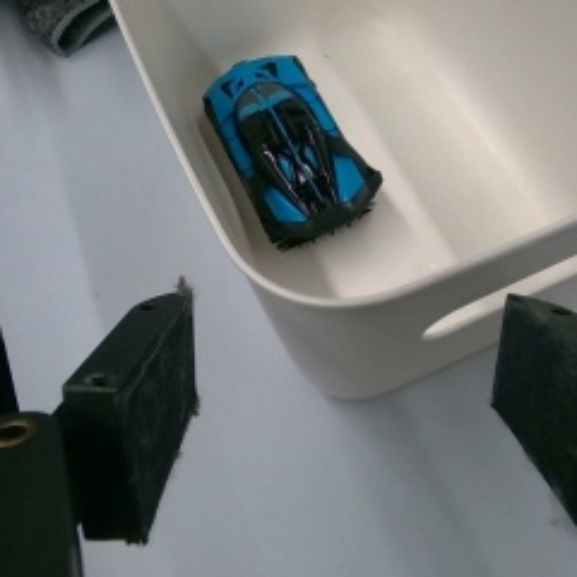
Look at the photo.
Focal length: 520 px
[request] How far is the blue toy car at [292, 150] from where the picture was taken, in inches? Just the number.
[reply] 11.3
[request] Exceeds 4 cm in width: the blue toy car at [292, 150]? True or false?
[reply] True.
